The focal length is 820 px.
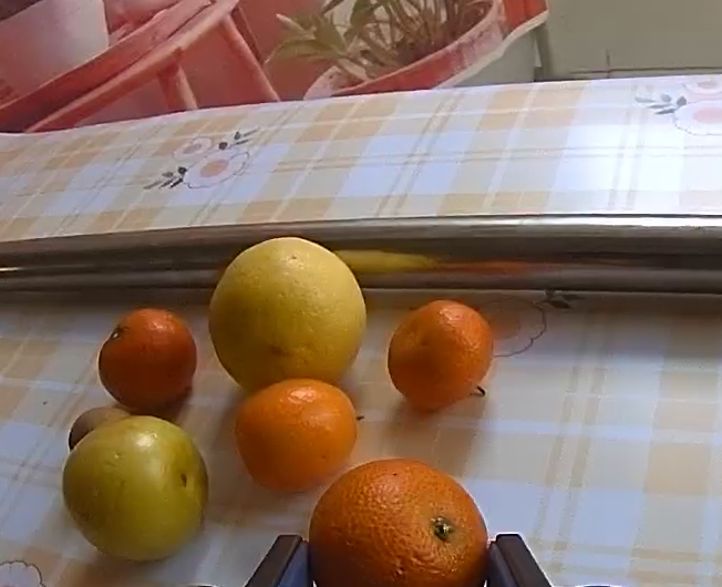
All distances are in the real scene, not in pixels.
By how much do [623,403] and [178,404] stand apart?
169mm

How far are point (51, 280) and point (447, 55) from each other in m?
0.820

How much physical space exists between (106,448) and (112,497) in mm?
16

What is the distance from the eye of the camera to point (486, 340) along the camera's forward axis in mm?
263

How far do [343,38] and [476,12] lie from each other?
0.221 metres

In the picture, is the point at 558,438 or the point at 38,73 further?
the point at 38,73

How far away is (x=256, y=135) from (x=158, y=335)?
0.207m

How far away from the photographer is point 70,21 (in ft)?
2.534

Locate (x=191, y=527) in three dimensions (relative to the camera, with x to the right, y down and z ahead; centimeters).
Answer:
(-5.5, 7.4, 25.5)

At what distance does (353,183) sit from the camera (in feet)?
1.330

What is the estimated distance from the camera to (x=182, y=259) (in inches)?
14.06

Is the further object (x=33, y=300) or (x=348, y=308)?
(x=33, y=300)

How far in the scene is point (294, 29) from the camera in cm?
96.2

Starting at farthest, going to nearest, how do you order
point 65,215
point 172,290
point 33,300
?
point 65,215, point 33,300, point 172,290

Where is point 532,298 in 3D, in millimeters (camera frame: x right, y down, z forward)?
(63, 1, 304)

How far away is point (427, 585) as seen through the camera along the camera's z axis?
0.420 feet

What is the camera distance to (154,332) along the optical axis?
30.9cm

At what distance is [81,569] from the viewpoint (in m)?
0.268

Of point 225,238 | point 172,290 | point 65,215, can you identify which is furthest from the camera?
point 65,215

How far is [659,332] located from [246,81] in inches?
29.54

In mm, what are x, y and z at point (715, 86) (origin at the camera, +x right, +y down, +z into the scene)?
(181, -109, 390)

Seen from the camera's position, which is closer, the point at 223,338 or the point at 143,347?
the point at 223,338

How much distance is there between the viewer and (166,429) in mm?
259
